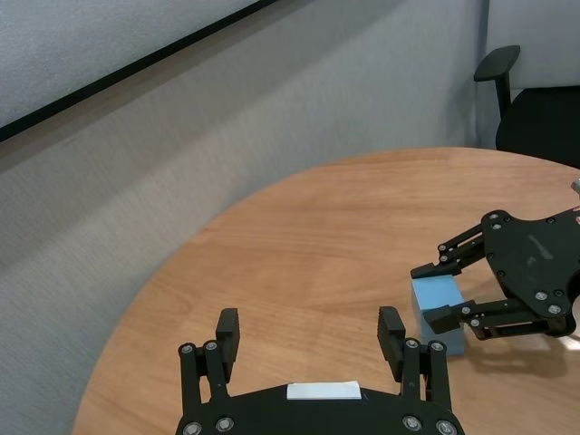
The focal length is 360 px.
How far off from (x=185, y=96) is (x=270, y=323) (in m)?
0.339

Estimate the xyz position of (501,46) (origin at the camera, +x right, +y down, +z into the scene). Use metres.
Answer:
(0.695, -0.562, 1.134)

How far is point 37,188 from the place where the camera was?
400 mm

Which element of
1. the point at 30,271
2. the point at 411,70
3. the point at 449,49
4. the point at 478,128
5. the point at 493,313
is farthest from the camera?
the point at 478,128

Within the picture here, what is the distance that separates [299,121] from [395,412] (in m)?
0.623

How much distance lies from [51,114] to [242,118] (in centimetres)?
27.8

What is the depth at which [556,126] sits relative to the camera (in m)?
0.983

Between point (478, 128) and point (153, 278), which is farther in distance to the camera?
point (478, 128)

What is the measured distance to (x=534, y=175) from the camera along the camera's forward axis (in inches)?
15.81

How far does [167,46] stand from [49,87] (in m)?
0.145

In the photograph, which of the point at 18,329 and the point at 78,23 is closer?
the point at 78,23

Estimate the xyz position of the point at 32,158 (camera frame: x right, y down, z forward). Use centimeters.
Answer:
(-28.2, -7.0, 39.1)

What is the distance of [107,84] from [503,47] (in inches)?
47.53

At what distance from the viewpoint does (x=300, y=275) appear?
0.408 m

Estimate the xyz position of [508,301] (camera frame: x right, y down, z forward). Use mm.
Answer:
(136, 49, 215)

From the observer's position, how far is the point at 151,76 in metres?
0.464

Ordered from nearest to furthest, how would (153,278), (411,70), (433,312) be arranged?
(433,312) < (153,278) < (411,70)

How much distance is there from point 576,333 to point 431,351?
204mm

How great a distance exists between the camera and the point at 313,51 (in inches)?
25.95

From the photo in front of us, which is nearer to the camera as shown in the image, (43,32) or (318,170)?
(43,32)

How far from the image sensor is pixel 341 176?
0.541m

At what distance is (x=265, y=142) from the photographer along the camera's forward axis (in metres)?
0.626

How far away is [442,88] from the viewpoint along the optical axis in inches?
42.17
